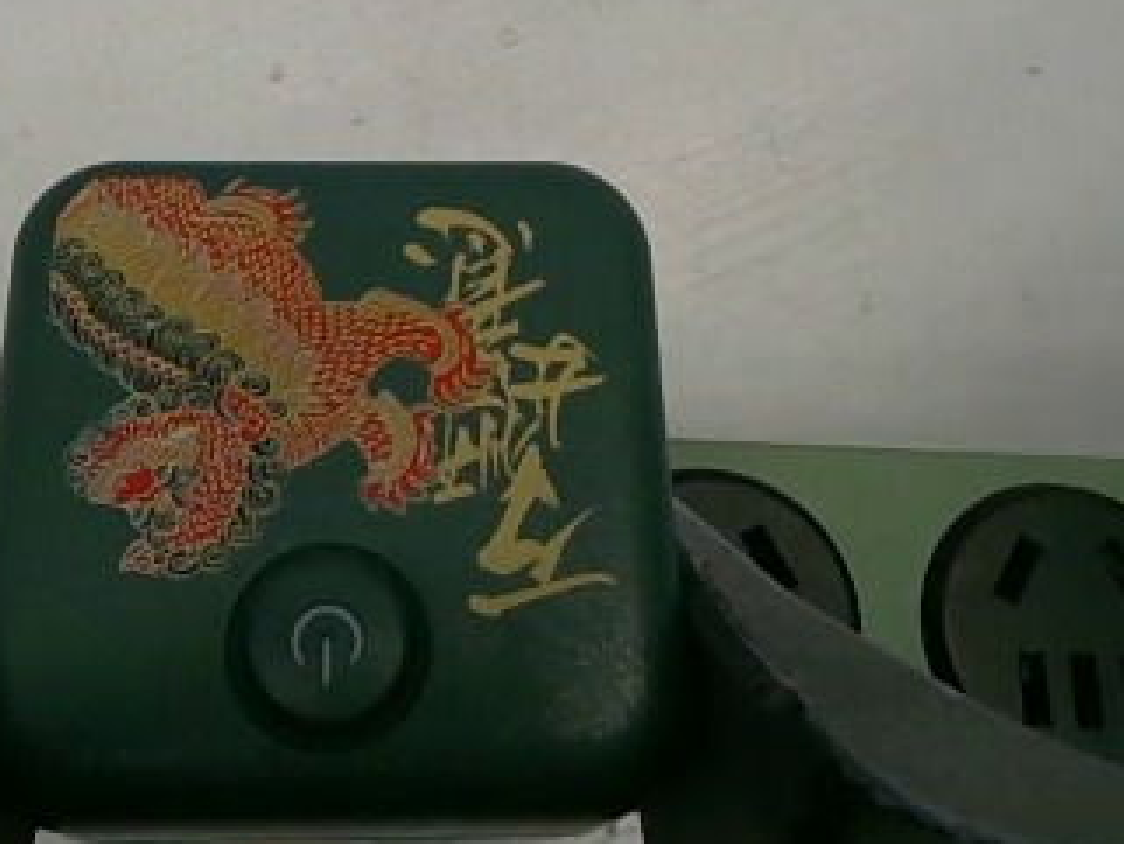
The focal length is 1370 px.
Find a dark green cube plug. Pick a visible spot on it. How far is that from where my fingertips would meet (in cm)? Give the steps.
Where the fingertips would meet: at (353, 510), depth ≈ 14.8 cm
Dark green cube plug: at (330, 569), depth ≈ 10.5 cm
Ahead = object depth − fingertip depth = 10.5 − 14.8 = -4.3 cm
Right of the fingertips ≈ 0.1 cm
Down from the fingertips ≈ -0.3 cm
Straight-line distance = √(ahead² + right² + down²) = √((-4.3)² + 0.1² + (-0.3)²) = 4.3 cm
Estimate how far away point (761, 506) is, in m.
0.167
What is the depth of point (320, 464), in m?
0.110
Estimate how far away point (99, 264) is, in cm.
11.6
